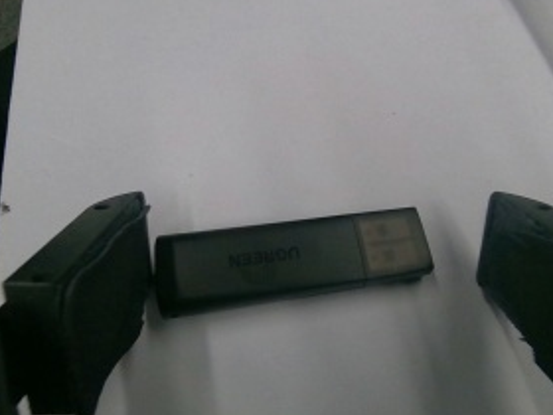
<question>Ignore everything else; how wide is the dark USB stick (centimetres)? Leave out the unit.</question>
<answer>1.6</answer>
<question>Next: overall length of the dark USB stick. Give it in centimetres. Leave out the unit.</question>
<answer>6.2</answer>
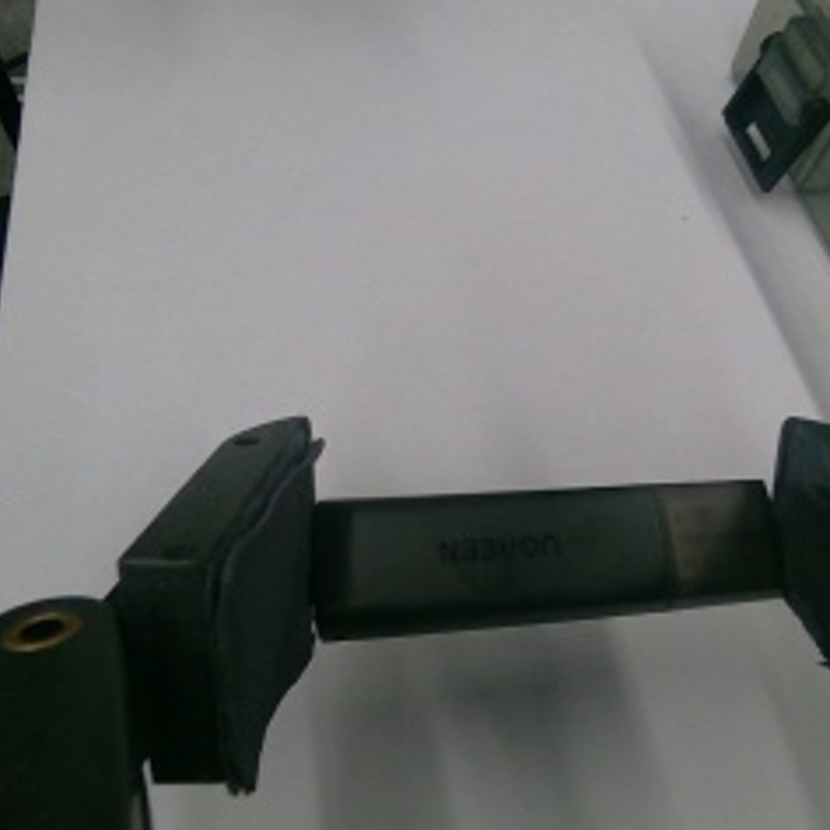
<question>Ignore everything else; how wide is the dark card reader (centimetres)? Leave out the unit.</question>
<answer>1.4</answer>
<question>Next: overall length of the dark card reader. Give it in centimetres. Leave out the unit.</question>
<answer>5.3</answer>
